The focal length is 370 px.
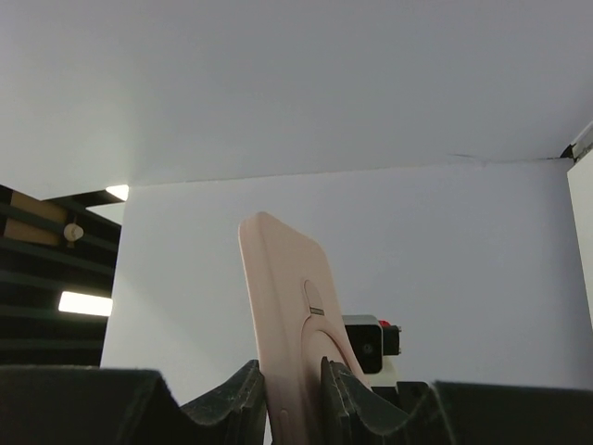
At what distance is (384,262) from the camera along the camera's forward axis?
637 mm

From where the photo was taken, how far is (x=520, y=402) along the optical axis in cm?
3.6

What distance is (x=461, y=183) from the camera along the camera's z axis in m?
0.655

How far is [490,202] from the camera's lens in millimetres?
639

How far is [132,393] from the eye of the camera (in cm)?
3.7

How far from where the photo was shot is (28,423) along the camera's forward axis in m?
0.036

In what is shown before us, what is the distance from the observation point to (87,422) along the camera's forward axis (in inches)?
1.42

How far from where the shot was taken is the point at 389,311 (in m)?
0.612

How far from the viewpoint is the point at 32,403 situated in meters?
0.037
